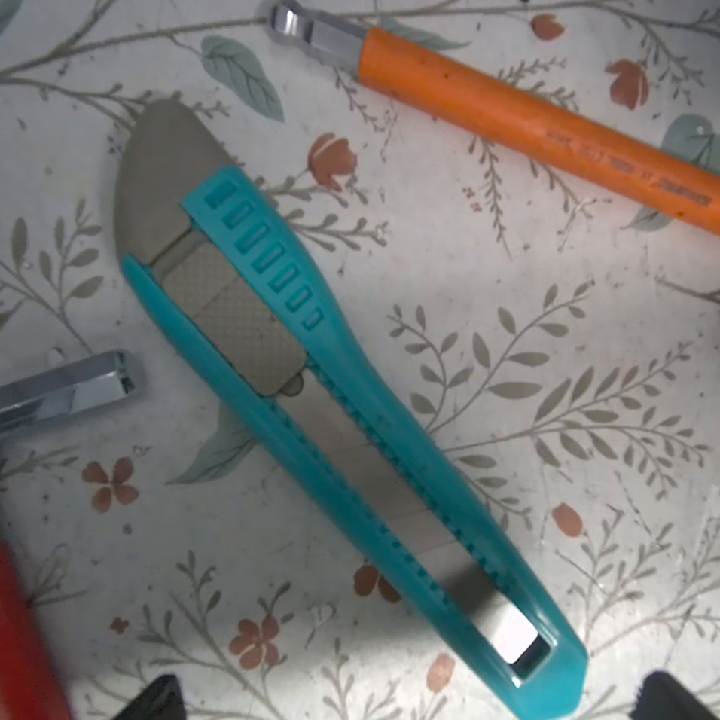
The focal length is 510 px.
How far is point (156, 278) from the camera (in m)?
0.10
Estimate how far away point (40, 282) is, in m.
0.12
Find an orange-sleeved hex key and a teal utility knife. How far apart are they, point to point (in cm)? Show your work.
Orange-sleeved hex key: at (392, 65), depth ≈ 11.3 cm
Teal utility knife: at (221, 273), depth ≈ 10.7 cm
Difference across the image ≈ 5.7 cm
Depth difference = 11.3 − 10.7 = 0.6 cm
Total distance = √(difference across the image² + depth difference²) = √(5.7² + 0.6²) = 5.7 cm
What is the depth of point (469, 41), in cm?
12.4
